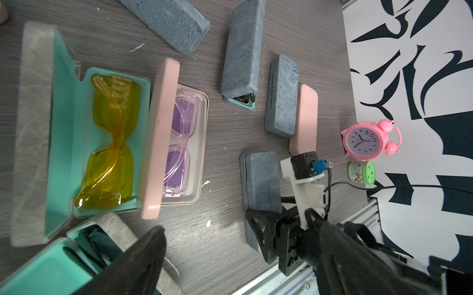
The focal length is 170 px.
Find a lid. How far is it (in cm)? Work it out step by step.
Position in the image: (368, 170)
Endpoints: (368, 161), (368, 184)
Apparent span = 184 - 161 = 23 px
True span ≈ 6.5 cm
Depth = focal length · true span / apparent span = 170 · 6.5 / 23 = 48.0 cm
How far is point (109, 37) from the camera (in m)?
0.219
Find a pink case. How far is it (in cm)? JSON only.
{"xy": [303, 141], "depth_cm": 37.6}
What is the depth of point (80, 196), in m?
0.177
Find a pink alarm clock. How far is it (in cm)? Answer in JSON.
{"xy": [365, 137], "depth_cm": 48.9}
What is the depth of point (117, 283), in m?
0.062
